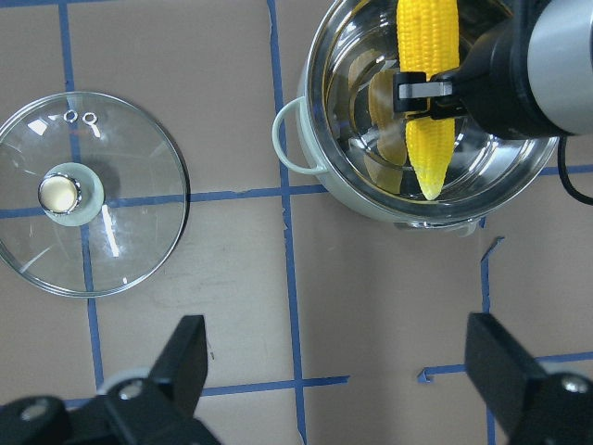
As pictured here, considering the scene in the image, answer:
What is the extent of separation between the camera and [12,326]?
51.1cm

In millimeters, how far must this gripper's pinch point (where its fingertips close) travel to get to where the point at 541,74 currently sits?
157

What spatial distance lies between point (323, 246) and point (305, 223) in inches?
1.38

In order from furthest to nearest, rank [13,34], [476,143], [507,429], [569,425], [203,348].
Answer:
[13,34], [476,143], [203,348], [507,429], [569,425]

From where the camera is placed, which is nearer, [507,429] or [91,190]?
[507,429]

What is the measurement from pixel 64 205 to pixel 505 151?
447mm

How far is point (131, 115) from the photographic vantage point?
505mm

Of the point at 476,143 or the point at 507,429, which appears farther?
the point at 476,143

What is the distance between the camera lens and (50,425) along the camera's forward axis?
0.088 metres

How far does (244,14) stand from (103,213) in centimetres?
28.6

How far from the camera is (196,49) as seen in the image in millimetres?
506

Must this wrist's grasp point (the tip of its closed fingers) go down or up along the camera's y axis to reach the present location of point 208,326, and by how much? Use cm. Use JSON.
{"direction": "down", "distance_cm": 8.9}

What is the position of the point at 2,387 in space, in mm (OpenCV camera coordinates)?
(-360, 199, 514)

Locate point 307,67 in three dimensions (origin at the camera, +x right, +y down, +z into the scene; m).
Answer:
(0.003, -0.134, 0.379)

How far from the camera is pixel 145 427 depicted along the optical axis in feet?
0.274

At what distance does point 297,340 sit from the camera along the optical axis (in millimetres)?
529

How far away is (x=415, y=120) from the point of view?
353 millimetres

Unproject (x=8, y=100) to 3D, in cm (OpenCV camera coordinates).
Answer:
(-34.1, -13.9, 49.9)

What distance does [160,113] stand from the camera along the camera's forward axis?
1.666ft

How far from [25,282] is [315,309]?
1.132 ft

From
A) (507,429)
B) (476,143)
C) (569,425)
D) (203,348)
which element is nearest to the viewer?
(569,425)

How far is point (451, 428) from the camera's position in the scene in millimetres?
543

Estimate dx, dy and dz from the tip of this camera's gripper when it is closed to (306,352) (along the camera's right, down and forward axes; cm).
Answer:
(-0.9, 12.3, 37.1)

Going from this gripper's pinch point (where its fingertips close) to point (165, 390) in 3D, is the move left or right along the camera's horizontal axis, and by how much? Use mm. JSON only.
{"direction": "left", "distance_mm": 46}

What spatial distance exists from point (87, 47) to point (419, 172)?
1.322ft

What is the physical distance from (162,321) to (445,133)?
38.1 centimetres

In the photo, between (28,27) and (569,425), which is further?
(28,27)
